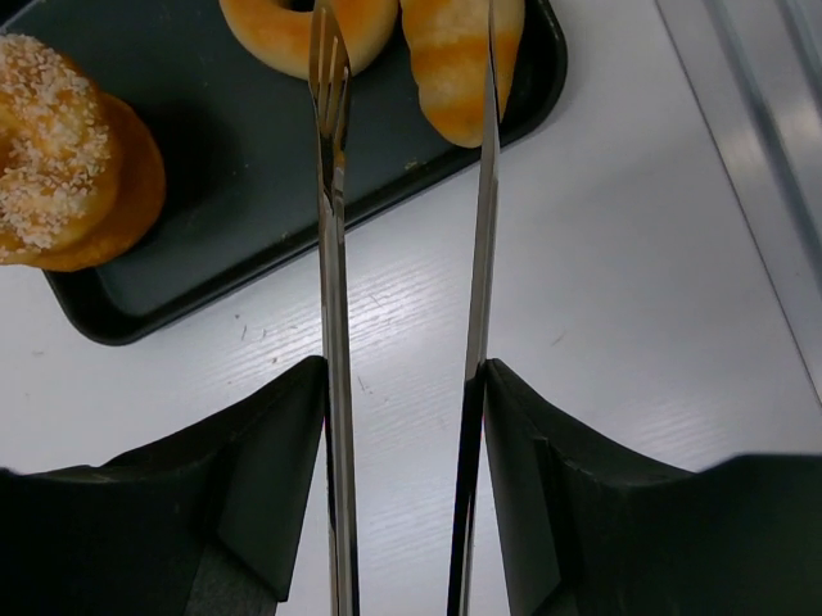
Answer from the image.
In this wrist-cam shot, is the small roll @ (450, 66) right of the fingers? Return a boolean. True
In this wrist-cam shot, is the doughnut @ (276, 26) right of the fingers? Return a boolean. False
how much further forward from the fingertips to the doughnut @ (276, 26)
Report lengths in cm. 19.1 cm
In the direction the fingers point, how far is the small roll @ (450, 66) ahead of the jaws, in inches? 6.1 in
